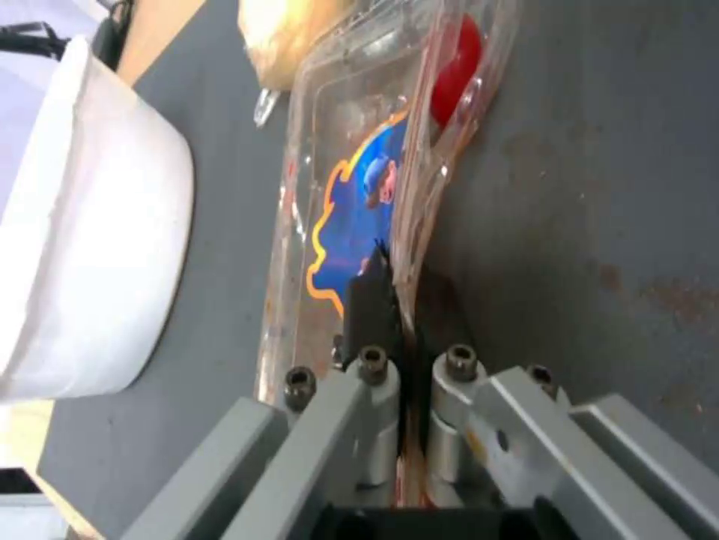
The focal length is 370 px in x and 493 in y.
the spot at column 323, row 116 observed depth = 7.7 in.
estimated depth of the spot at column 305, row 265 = 7.2 in.
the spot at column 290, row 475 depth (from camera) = 2.5 in.
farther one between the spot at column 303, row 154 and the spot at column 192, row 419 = The spot at column 192, row 419.
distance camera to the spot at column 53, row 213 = 8.4 in.
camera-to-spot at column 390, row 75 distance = 6.7 in.
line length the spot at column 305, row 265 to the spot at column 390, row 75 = 3.1 in.
